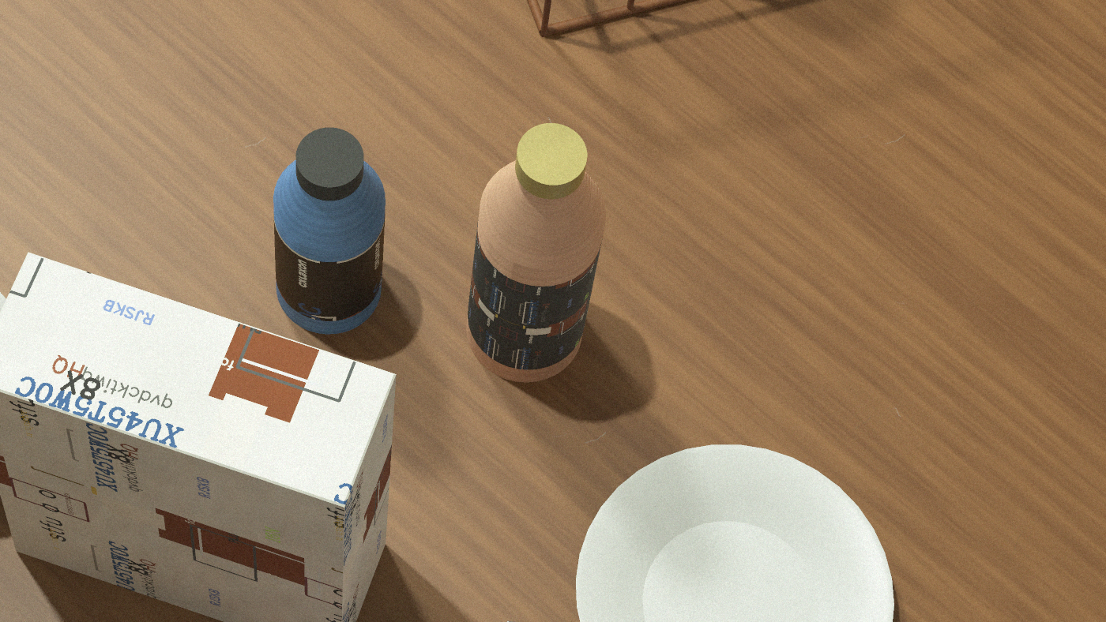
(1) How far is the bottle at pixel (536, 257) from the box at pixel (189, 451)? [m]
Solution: 0.20
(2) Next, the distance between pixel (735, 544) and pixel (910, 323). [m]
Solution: 0.15
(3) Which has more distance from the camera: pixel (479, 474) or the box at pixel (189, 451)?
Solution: pixel (479, 474)
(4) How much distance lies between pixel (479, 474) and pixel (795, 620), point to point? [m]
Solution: 0.16
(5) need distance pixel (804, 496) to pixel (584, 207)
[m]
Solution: 0.19
